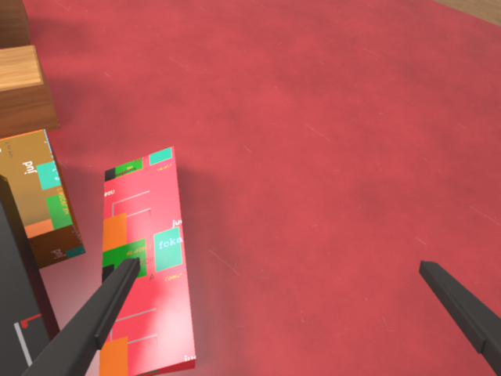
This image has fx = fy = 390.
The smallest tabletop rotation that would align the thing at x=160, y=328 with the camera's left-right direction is 79°.
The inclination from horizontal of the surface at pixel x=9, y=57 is 0°.
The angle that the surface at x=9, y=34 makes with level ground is 90°.
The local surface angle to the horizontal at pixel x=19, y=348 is 33°.
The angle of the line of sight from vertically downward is 37°.
